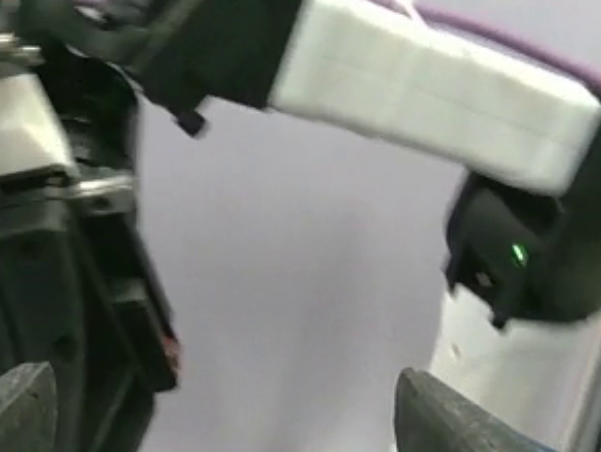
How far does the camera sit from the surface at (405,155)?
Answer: 75.3 cm.
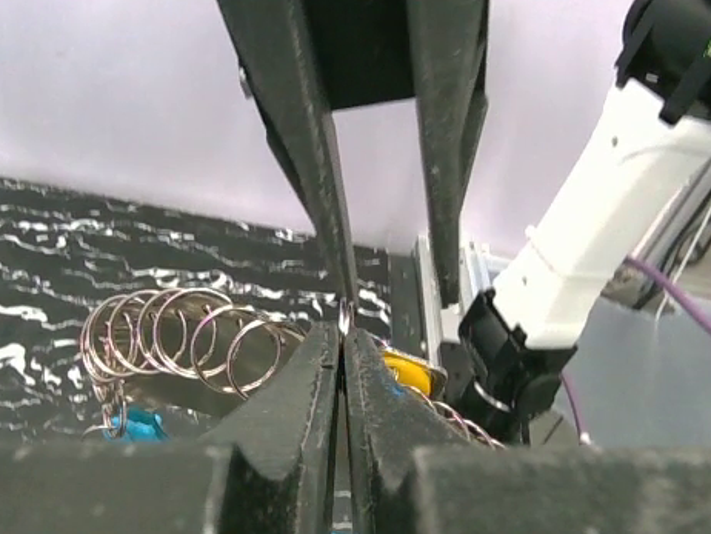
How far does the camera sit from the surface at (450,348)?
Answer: 64.5 cm.
